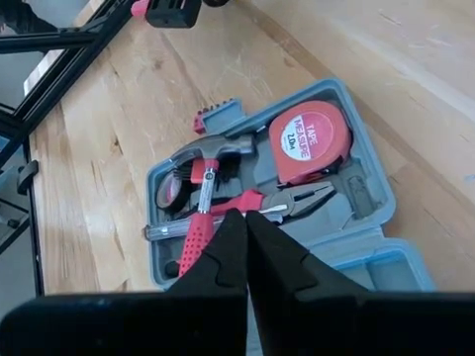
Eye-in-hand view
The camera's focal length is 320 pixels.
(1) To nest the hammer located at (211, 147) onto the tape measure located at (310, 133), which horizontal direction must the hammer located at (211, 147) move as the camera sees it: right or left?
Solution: Right
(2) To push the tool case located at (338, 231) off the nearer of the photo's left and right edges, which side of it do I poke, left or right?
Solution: Left
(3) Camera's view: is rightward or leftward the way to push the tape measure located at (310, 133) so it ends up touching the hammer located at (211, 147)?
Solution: Leftward
